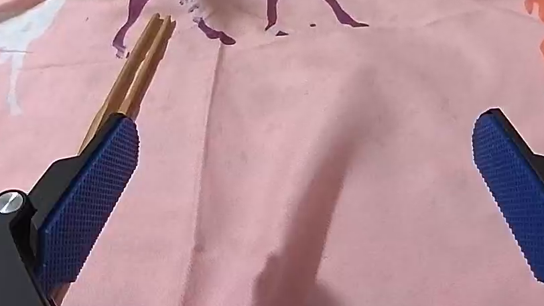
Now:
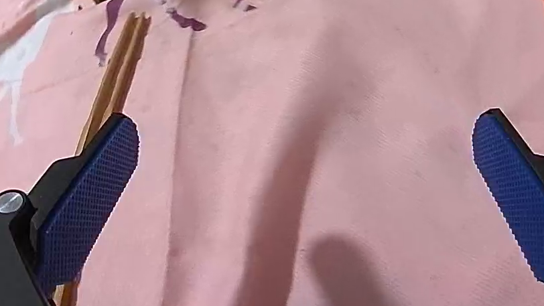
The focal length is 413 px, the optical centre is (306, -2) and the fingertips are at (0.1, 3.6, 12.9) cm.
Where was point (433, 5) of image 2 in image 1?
[455, 61]
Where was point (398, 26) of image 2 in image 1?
[423, 75]
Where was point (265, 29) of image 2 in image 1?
[297, 56]
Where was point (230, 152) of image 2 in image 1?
[260, 163]
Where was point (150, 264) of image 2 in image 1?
[164, 261]
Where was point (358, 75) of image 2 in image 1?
[385, 111]
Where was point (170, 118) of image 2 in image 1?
[196, 124]
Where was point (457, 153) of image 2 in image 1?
[469, 189]
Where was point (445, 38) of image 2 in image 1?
[464, 91]
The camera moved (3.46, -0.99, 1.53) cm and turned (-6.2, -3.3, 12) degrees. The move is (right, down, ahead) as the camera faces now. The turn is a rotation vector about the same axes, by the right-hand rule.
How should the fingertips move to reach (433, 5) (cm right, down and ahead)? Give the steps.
Same point in image 1: (455, 61)
Lens distortion: too large to triangulate
Depth: about 19.4 cm
Right of the camera: about 6.2 cm
Down from the camera: about 0.3 cm
Offset = (right, down, depth) - fingertips = (6.2, 0.3, 19.4) - (0.1, 3.6, 12.9) = (6.1, -3.3, 6.5) cm
If I closed now, would that point be between the fingertips? no
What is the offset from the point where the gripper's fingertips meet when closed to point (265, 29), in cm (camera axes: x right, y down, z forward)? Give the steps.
Same point in image 1: (297, 56)
Lens distortion: small
Corrected for the turn = (297, 56) rotated by (6.2, 3.3, -12) degrees = (328, 9)
Parallax in x = 328 - 265 = 63 px
Pixels from centre = 328 - 306 = 22 px
Depth = (focal length * move right - pixels from centre * move ahead) / parallax = (413 * 3.46 - 22 * 1.53) / 63 = (1428.98 - 33.66) / 63 = 1395.32 / 63 = 22.1 cm
Right of the camera = (x - centre x) * depth / focal length = (265 - 306) * 22.1 / 413 = -2.2 cm
Down from the camera = (y - centre y) * depth / focal length = (29 - (-2)) * 22.1 / 413 = 1.7 cm
Offset = (right, down, depth) - fingertips = (-2.2, 1.7, 22.1) - (0.1, 3.6, 12.9) = (-2.3, -1.9, 9.2) cm
If I closed now, would that point be between the fingertips? no
